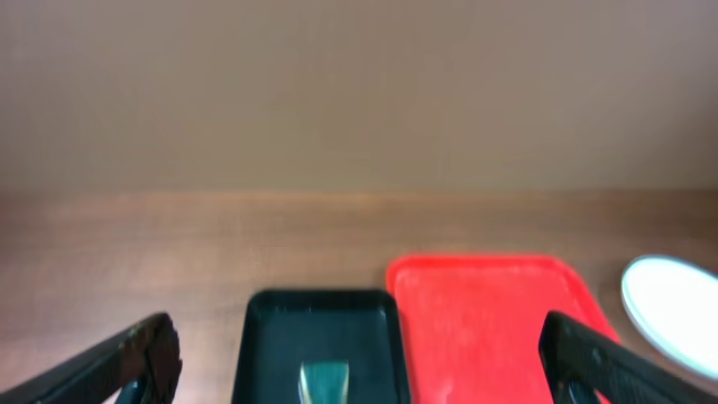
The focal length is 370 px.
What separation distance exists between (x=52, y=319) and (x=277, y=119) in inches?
15.35

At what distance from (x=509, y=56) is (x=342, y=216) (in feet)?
1.166

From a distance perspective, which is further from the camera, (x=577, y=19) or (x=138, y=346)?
(x=577, y=19)

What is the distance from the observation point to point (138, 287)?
0.491 meters

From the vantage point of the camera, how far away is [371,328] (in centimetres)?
47.1

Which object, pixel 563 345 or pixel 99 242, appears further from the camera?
pixel 99 242

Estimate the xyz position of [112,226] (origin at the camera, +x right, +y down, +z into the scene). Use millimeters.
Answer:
(-387, 37, 565)

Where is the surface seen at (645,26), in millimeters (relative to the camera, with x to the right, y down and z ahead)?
(410, -253, 516)

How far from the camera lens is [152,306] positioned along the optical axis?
472 millimetres

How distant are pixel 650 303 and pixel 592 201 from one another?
0.238 meters

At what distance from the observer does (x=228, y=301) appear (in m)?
0.486

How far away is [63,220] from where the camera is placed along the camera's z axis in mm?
566

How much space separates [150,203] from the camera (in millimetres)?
609

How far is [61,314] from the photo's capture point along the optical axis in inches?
17.83

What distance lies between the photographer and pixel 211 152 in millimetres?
584

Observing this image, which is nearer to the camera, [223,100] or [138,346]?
[138,346]

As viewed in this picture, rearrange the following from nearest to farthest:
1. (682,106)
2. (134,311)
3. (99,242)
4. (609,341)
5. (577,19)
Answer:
(609,341), (134,311), (577,19), (99,242), (682,106)

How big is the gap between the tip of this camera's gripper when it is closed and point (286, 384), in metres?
0.369

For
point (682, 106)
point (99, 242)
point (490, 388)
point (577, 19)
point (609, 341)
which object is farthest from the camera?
point (682, 106)

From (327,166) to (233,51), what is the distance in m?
0.232

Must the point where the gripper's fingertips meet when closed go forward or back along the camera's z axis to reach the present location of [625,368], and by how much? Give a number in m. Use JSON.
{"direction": "back", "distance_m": 0.030}

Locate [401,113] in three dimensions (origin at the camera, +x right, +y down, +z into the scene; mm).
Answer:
(65, -140, 574)

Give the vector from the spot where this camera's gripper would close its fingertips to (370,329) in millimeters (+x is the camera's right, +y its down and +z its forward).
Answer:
(15, 130, 374)

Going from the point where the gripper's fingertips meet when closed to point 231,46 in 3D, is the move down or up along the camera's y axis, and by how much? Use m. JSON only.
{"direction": "up", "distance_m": 0.239}

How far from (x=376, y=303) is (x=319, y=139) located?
273mm

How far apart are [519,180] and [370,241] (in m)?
0.332

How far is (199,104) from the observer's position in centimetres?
52.7
